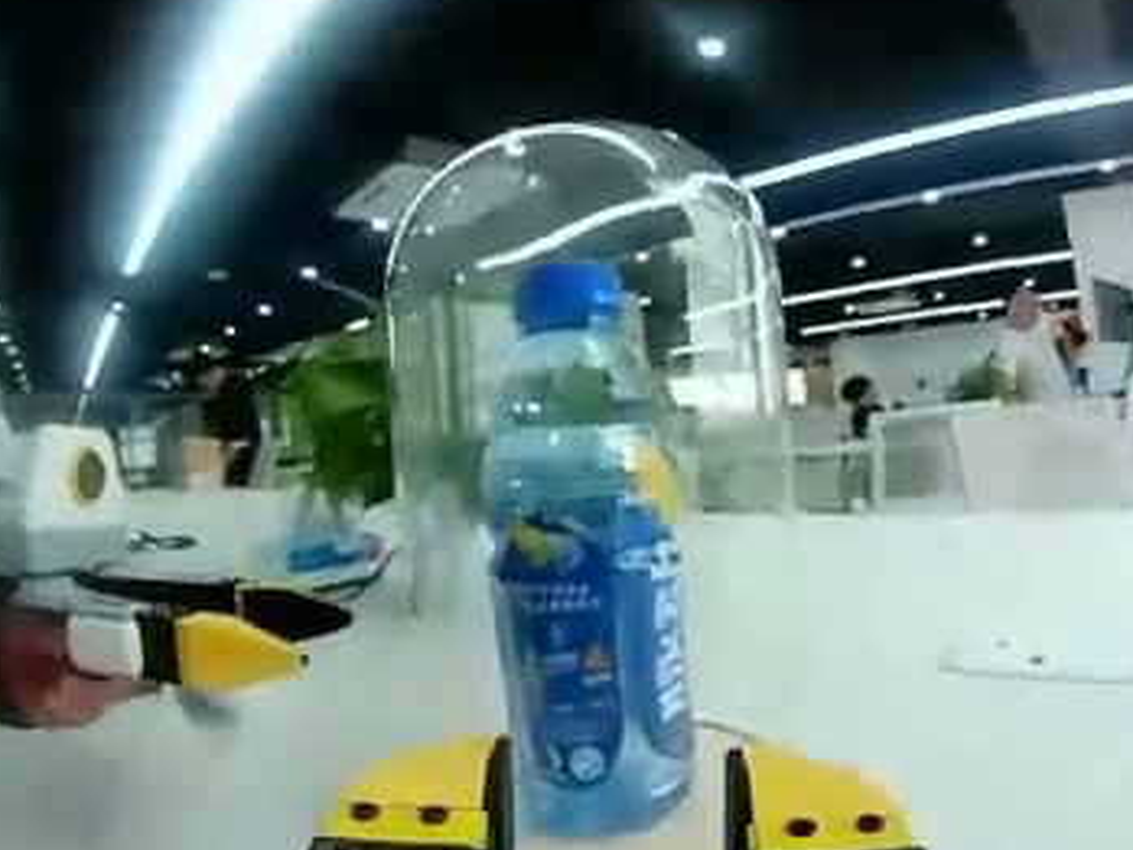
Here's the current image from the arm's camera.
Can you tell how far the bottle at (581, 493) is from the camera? Roughly 21.8 centimeters.
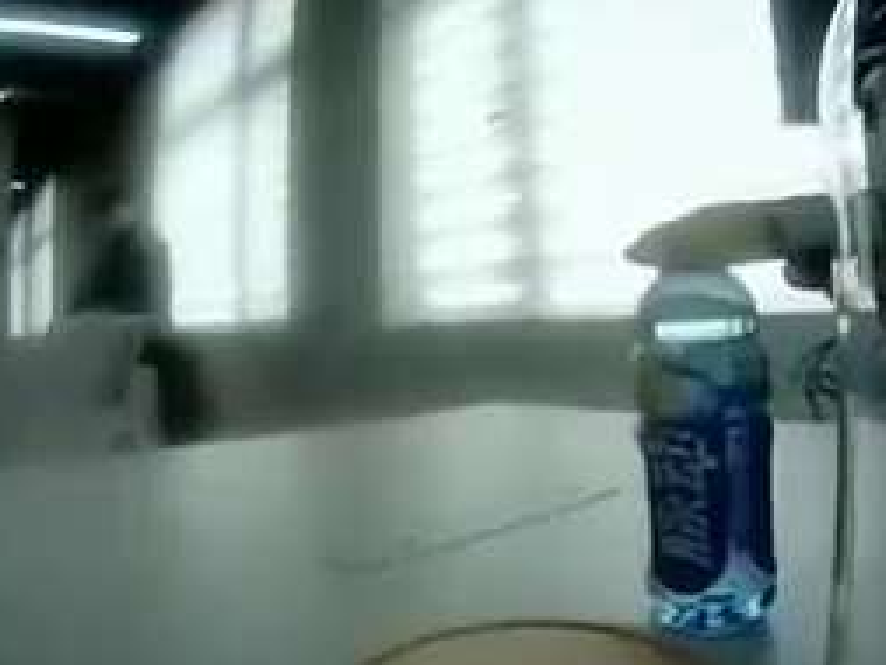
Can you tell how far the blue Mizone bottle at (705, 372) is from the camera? Roughly 35.0 centimeters.
